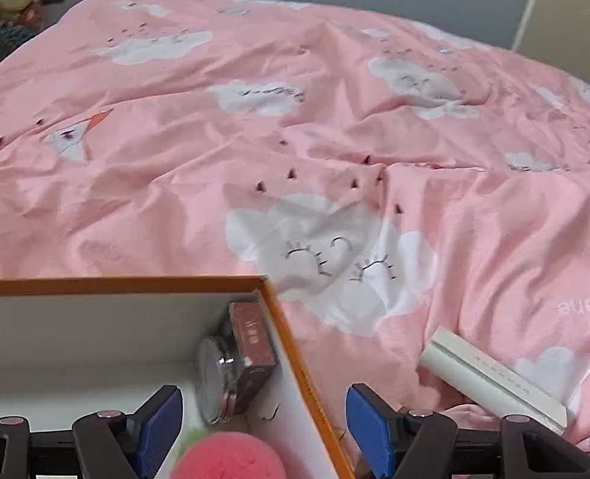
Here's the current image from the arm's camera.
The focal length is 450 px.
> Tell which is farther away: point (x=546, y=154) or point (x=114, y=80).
point (x=546, y=154)
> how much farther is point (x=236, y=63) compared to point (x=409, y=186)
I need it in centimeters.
19.9
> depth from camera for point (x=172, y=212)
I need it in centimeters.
46.7
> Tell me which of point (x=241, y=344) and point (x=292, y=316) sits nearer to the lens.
point (x=241, y=344)
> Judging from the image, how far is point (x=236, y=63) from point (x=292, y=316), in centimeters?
51.9
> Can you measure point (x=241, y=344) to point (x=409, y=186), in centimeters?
32.5
